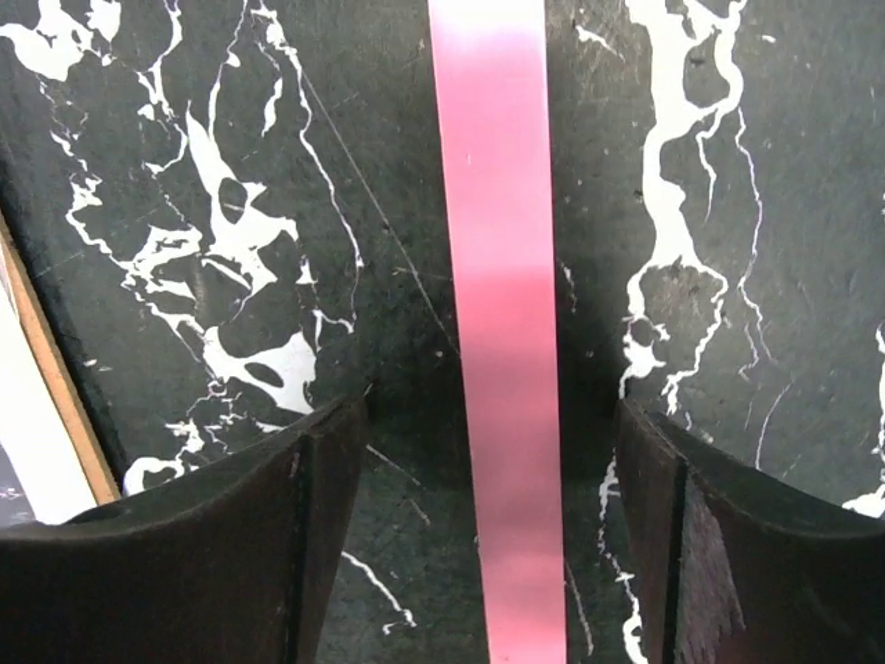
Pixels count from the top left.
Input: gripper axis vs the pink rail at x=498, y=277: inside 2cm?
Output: nope
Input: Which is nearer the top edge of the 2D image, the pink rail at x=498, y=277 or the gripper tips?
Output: the pink rail at x=498, y=277
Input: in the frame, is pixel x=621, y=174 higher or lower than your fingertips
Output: higher
